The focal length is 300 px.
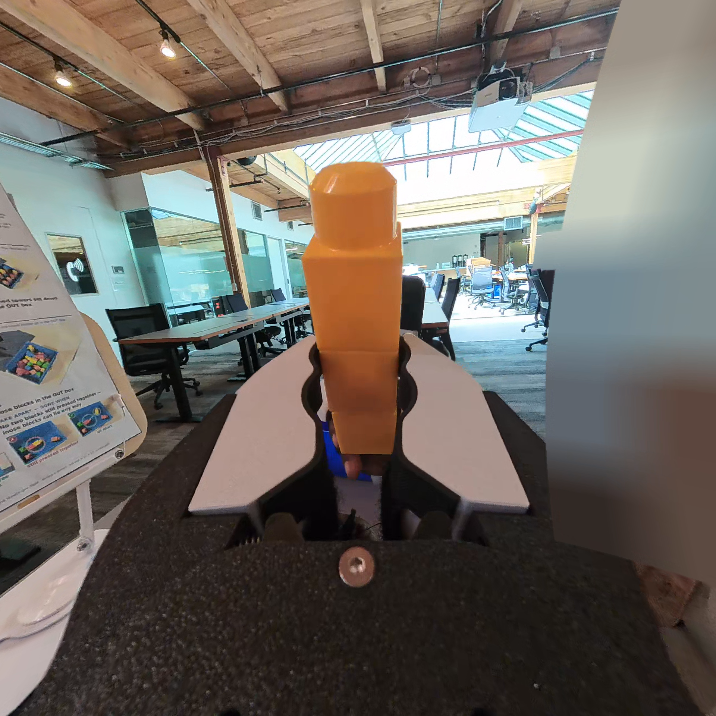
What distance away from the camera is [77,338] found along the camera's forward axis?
434 millimetres

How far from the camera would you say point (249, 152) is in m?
4.222

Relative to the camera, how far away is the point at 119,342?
247.6 centimetres

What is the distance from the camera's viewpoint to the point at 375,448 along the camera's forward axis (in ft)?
0.499

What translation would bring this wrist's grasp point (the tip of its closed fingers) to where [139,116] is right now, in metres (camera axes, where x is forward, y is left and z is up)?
(3.946, 2.973, 3.279)

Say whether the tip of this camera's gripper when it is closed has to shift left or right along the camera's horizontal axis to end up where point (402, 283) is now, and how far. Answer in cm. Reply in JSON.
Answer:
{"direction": "right", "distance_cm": 4.0}

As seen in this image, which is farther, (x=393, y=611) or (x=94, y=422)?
(x=94, y=422)

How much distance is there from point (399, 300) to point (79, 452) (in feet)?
1.663

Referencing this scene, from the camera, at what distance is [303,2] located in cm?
267.0

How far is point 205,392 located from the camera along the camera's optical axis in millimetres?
3338

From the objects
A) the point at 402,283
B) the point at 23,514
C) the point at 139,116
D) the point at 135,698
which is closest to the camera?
the point at 135,698

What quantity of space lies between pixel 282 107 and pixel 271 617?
495.7 centimetres

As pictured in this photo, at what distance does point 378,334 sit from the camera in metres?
0.108

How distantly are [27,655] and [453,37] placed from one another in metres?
4.980

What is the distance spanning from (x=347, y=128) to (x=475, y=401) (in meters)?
4.802

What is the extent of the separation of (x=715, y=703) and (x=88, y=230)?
20.688 ft

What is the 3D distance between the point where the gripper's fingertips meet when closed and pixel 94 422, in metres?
0.478

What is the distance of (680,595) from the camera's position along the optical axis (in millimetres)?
273

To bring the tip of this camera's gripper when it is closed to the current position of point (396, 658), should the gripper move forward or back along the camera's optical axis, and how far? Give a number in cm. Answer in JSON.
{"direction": "back", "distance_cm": 10.4}

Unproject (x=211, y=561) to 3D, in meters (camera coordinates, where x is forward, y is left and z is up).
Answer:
(0.051, 0.025, -0.035)

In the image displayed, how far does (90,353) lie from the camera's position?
44.7cm

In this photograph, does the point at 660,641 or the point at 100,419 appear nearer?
the point at 660,641

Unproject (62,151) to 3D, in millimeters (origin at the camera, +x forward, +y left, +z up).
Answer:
(3787, 3731, 2598)

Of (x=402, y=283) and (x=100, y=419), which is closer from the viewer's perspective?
(x=402, y=283)

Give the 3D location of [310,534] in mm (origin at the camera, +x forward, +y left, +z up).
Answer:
(373, 60, -219)

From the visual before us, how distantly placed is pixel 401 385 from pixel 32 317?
0.529 m

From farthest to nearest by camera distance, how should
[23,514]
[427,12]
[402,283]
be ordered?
[427,12] → [23,514] → [402,283]
